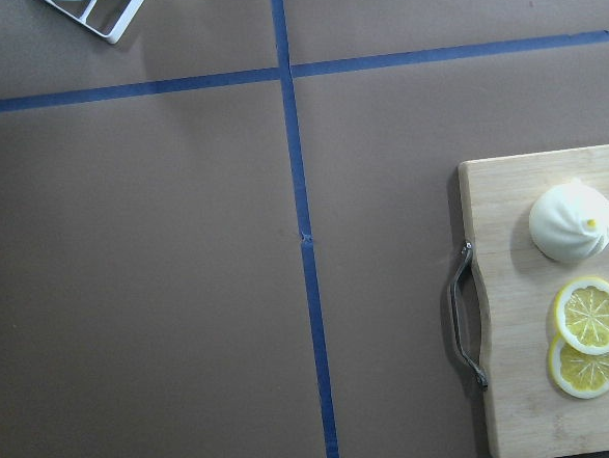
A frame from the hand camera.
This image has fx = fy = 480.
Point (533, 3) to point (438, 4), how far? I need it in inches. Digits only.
3.1
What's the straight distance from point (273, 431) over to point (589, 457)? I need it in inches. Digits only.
10.0
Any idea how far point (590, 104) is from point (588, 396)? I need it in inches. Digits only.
9.1
